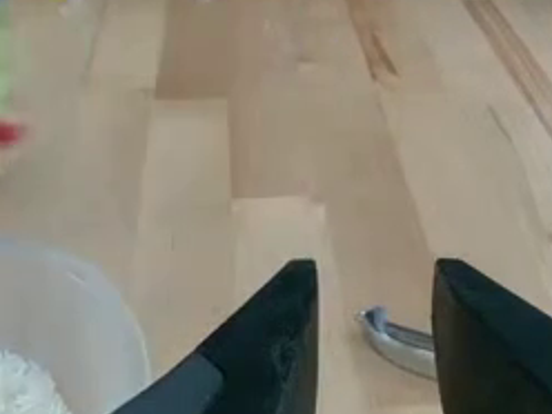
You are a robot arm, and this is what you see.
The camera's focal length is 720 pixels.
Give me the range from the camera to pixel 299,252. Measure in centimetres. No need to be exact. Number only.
34
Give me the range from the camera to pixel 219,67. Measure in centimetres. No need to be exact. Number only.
48
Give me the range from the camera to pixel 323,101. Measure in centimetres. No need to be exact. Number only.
45
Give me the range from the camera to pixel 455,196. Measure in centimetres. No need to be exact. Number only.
38
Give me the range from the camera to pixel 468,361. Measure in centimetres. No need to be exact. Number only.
9
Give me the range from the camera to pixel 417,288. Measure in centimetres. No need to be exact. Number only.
33
